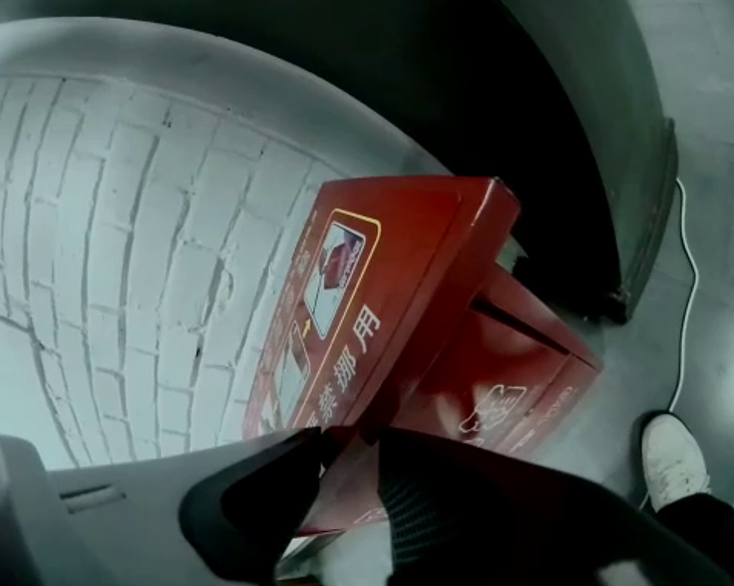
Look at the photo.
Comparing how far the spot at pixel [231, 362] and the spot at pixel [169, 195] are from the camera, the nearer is the spot at pixel [169, 195].
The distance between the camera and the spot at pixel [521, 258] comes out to 431 millimetres.
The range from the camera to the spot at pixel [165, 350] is 270 millimetres.
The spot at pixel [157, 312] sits 250 millimetres from the camera.
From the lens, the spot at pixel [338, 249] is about 132 millimetres away.
